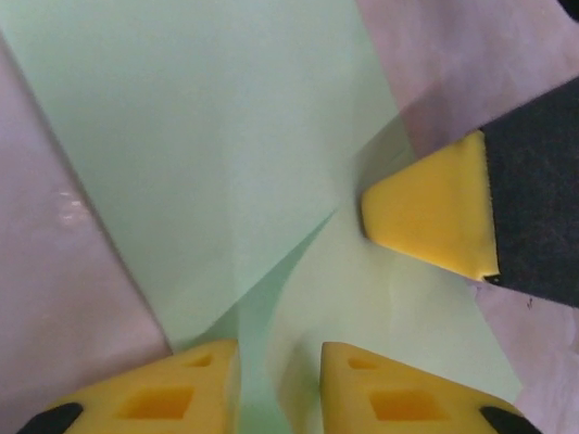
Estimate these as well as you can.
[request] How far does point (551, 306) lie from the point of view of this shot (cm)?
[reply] 19.3
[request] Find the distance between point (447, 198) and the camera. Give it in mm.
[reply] 101
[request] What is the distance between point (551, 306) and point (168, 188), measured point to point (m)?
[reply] 0.181
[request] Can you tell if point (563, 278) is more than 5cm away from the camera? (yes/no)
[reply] yes
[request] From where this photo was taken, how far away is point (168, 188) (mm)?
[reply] 93
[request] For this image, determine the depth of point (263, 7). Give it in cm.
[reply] 11.1
